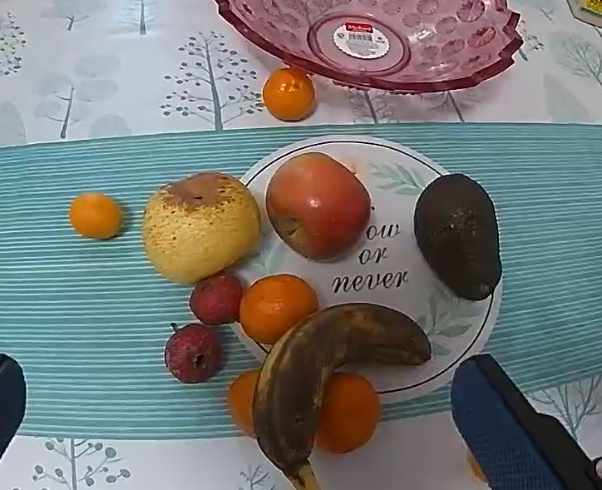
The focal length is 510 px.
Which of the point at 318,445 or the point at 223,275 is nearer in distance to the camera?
the point at 318,445

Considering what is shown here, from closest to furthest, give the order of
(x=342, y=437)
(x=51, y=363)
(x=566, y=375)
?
(x=342, y=437) < (x=51, y=363) < (x=566, y=375)

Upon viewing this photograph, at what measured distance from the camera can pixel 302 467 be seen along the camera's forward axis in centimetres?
22.0

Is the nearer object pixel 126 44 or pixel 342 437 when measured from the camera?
pixel 342 437

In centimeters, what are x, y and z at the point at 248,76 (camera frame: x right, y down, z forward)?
(-4.4, -14.5, 42.4)

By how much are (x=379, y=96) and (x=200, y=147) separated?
0.532 feet

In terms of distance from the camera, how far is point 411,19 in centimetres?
47.5

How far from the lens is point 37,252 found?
32.3 cm

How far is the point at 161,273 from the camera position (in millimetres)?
294

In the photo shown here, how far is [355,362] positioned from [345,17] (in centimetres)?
34.4

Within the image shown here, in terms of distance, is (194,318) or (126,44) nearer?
(194,318)

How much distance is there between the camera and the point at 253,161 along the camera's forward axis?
0.379m

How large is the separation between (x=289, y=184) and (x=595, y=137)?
0.331 meters

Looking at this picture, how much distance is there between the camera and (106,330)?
0.993 feet

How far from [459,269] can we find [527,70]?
0.930 ft

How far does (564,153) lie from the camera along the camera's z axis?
0.418 metres

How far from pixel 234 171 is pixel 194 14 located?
20.6 centimetres

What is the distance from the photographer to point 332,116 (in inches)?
16.12

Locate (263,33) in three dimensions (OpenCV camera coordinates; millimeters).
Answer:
(-28, -176, 402)

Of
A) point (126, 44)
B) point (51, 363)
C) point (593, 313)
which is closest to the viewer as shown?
point (51, 363)

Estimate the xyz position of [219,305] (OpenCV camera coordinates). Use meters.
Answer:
(-0.047, 0.035, 0.293)

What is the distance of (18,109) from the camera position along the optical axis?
386mm

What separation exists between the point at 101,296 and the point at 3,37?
33.1cm
